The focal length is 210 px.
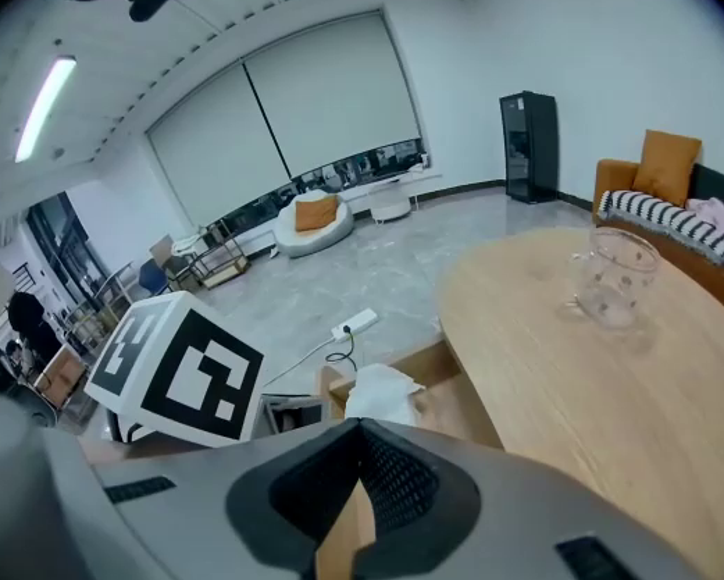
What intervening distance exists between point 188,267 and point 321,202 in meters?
2.062

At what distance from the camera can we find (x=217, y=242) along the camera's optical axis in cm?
279.6

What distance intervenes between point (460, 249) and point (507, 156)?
4.712ft

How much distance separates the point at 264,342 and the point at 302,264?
100.7 cm

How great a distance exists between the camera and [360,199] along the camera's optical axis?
8.423 feet

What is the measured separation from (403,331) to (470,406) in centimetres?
61.7

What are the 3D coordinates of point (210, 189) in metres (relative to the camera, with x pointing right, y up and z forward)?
(-2.102, 1.461, 2.514)

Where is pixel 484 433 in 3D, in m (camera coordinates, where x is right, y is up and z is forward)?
(0.159, -0.180, 0.209)

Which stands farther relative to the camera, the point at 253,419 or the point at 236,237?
the point at 236,237

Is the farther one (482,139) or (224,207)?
(224,207)

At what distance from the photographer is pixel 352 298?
47.52 inches

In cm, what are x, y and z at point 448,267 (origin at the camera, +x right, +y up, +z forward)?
(49.2, 13.5, 116.2)

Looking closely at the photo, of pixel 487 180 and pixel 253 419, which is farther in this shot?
pixel 487 180

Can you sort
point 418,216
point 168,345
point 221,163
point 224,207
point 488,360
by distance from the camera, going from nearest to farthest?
1. point 168,345
2. point 488,360
3. point 418,216
4. point 221,163
5. point 224,207

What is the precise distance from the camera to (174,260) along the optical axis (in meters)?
2.500

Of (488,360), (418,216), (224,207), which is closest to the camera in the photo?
(488,360)

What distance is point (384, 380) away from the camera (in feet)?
0.922

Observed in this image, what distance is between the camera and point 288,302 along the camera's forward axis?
4.707 feet

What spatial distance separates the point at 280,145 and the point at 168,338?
3.067 metres

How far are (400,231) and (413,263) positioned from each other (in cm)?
66.2

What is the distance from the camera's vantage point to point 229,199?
262.4cm

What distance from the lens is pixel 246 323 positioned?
1.405m

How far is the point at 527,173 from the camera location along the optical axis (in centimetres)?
157.3
